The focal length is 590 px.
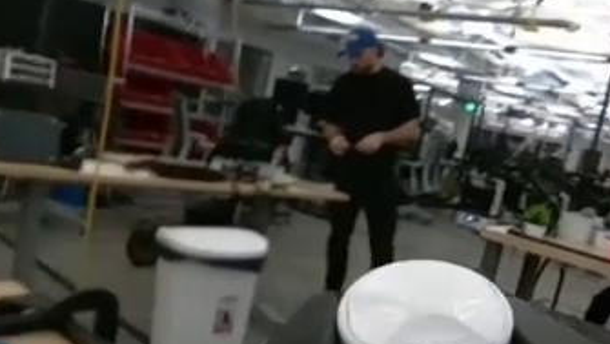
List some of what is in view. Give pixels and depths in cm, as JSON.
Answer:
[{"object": "person", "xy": [370, 139], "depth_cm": 314.5}]

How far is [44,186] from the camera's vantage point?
2627 mm

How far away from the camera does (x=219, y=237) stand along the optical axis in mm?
2436

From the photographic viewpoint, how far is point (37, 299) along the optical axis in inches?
32.63

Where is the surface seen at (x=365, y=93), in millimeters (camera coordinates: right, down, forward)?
(329, -411, 3167)

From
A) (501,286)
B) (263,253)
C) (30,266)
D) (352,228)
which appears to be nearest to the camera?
(263,253)

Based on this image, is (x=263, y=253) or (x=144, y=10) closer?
(x=263, y=253)

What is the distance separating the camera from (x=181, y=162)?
2.918 meters

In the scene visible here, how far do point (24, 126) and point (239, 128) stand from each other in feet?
5.306

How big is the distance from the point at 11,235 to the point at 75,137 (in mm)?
1360

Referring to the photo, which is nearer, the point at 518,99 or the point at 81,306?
the point at 81,306

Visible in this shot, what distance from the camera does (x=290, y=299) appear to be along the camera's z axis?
3690mm

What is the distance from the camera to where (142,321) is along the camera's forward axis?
2.819 m

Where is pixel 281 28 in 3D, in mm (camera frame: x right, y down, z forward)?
(-204, -1372, 5865)

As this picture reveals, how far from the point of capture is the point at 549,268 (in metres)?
3.202

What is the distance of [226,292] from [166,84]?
321.2 cm

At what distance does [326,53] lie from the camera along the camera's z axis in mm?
5909

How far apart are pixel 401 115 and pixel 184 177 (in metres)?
1.174
